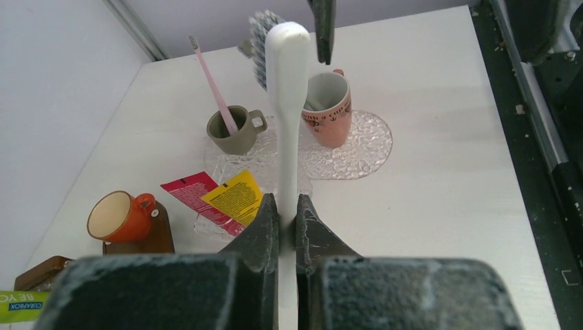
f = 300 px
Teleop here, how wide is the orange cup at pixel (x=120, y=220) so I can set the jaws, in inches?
2.9 inches
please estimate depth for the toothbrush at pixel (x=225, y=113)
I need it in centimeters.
44.0 centimeters
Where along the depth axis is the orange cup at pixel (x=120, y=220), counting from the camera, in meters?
0.375 meters
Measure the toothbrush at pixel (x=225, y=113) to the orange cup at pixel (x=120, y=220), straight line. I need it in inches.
7.9 inches
